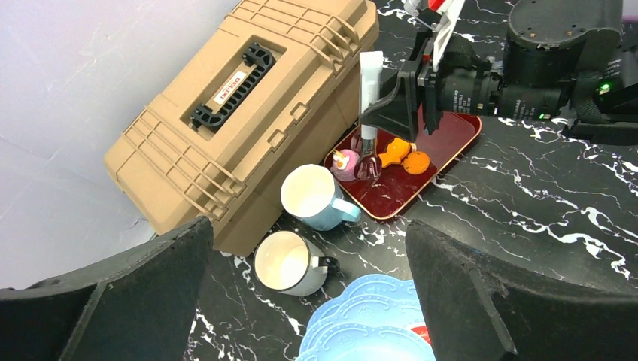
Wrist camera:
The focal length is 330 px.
With pixel rows counted downward from the top edge, which has the smaller row number, the light-blue mug near [313, 201] or the white mug near [293, 266]? The light-blue mug
If the items were listed from top to bottom as they appear in the image, would the white mug near [293, 266] come after the light-blue mug near [313, 201]? Yes
